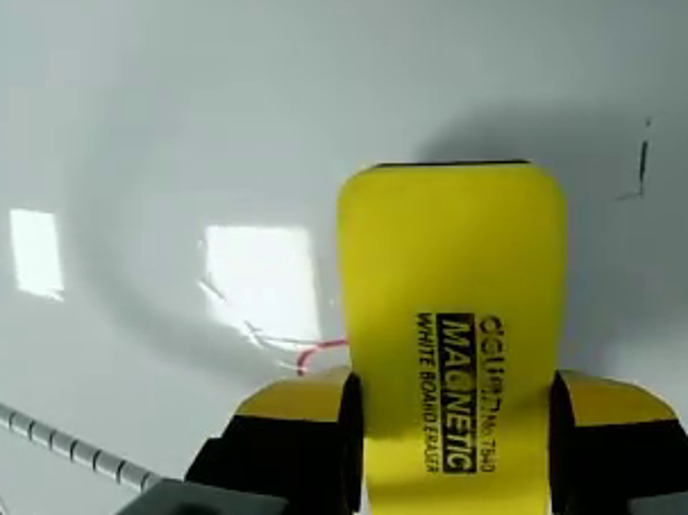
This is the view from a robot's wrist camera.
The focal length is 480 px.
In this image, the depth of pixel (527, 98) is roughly 5.0 inches.
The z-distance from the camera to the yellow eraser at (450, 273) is 3.6 inches.
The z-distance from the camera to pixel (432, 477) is 4.1 inches.
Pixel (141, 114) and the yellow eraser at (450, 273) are 5.5 inches apart.
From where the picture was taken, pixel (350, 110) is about 5.7 inches away.
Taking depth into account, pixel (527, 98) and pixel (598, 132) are 0.9 inches apart.
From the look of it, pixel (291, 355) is 6.6 inches from the camera.
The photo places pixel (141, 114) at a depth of 6.7 inches.
